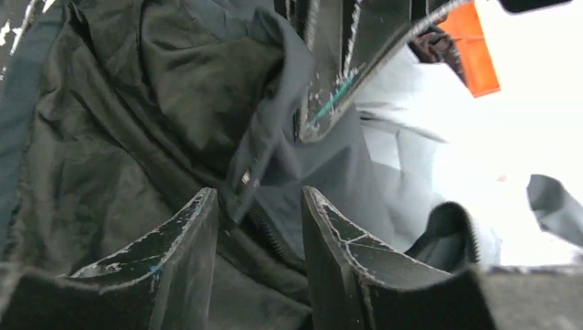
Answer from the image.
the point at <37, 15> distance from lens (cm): 23.1
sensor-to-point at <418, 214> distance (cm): 33.7
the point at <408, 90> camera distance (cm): 36.7
